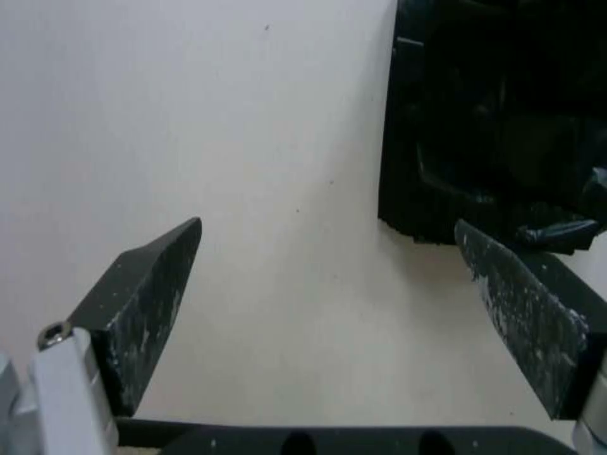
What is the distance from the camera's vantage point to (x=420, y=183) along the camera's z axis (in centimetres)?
51.8

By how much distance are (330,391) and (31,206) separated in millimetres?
724

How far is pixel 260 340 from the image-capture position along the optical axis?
0.679 m

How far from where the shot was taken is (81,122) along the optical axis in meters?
0.611

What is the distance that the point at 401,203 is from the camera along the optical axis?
54.4cm

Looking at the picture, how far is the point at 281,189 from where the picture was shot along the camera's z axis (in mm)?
601

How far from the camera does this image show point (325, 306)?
0.644m

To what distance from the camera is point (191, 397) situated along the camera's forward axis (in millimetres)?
729

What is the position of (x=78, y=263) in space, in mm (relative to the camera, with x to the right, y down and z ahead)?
(-500, 58, 682)

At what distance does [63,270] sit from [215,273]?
14.11 inches

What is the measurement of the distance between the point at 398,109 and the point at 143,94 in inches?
18.58

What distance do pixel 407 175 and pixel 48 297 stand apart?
32.16 inches

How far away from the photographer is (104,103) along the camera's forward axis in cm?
59.9

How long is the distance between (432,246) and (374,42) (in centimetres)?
30.2

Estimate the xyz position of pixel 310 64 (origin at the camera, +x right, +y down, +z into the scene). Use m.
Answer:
(0.015, -0.220, 0.547)

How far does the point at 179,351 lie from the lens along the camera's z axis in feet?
2.314

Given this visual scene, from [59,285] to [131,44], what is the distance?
1.475ft

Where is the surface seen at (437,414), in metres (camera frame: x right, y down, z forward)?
(0.296, 0.304, 0.669)
